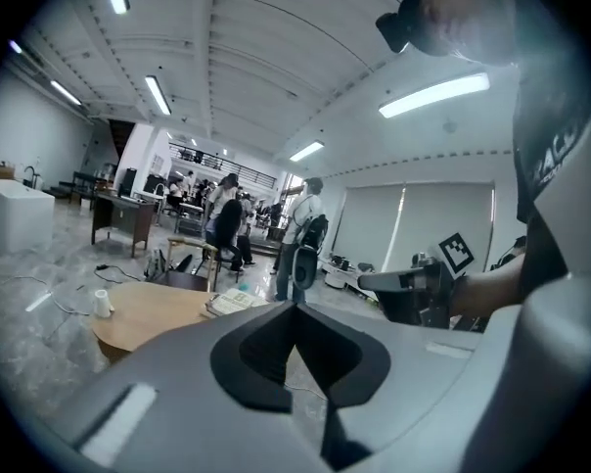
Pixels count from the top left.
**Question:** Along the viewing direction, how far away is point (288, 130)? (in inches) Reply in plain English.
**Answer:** The range from the camera to point (288, 130) is 106.0 inches.

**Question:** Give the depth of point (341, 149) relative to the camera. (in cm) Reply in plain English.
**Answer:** The estimated depth of point (341, 149) from the camera is 288.4 centimetres.

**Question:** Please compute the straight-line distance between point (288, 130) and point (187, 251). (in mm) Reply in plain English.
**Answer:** Between point (288, 130) and point (187, 251), the distance is 3197 millimetres.

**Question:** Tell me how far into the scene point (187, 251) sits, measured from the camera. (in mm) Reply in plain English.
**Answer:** Point (187, 251) has a depth from the camera of 2488 millimetres.

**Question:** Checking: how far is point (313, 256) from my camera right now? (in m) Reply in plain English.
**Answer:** The distance from the camera to point (313, 256) is 1.610 metres.

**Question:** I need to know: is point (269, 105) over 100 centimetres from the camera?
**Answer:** yes

